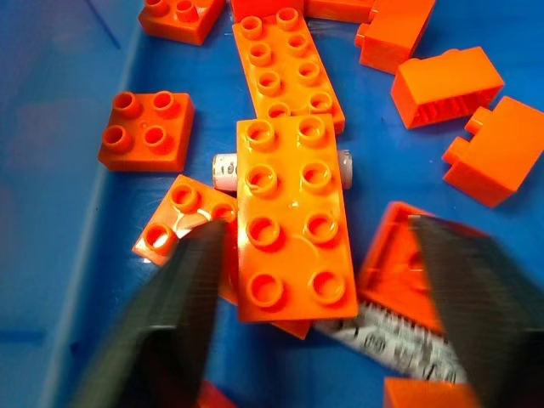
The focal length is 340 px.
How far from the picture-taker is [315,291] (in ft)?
0.30

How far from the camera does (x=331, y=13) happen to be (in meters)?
0.15

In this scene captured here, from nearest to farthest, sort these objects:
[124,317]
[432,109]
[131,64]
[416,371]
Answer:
[124,317] < [416,371] < [432,109] < [131,64]

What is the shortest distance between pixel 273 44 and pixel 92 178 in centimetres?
9.1

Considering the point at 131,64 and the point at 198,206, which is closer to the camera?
the point at 198,206

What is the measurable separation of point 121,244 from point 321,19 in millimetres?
134

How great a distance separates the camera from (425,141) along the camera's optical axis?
12.9cm

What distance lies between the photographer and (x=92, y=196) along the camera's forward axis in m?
0.12

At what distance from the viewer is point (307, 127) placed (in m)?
0.11

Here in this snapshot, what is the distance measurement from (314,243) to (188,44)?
11.8cm

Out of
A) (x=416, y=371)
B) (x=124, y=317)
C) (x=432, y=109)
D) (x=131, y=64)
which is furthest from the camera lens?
(x=131, y=64)

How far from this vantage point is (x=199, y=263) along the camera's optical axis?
7.4cm

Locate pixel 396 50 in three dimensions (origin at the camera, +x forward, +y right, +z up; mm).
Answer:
(134, 52, 62)

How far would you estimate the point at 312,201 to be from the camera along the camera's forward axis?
10.1 centimetres

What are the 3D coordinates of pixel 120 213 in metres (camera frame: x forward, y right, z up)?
(0.121, -0.054, -0.004)

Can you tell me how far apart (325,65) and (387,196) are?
6.6cm

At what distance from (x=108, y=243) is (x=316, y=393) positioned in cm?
8.4

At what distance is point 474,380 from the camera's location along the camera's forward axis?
0.07m

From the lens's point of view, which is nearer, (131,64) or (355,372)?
(355,372)

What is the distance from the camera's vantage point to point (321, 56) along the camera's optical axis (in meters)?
0.15

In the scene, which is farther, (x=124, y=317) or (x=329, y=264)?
(x=329, y=264)

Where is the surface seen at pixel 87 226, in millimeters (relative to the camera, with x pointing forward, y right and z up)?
(119, -65, -8)
